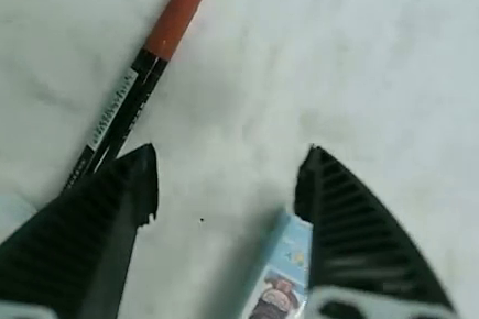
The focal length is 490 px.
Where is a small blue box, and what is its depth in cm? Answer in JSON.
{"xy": [273, 295], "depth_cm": 14.4}
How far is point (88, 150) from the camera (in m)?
0.159
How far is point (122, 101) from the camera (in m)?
0.158
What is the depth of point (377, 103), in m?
0.159
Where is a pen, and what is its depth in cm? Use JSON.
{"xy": [139, 78], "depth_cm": 15.8}
